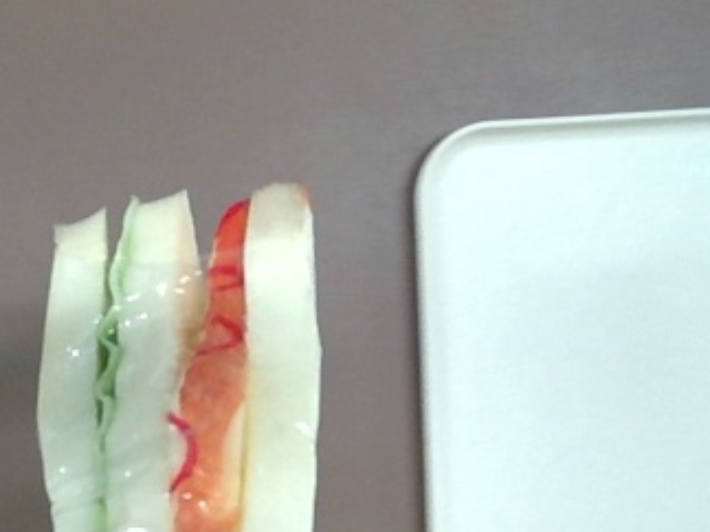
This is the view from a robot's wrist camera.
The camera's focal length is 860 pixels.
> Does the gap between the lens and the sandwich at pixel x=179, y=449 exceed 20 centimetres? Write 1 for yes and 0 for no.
0
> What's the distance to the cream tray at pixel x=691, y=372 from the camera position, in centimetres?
approximately 42.7 centimetres
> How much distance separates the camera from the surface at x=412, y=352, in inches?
approximately 16.3 inches
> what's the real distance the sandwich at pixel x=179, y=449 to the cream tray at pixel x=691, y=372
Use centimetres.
approximately 34.6 centimetres
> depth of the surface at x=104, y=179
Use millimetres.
approximately 400 millimetres
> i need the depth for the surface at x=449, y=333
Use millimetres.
approximately 413 millimetres
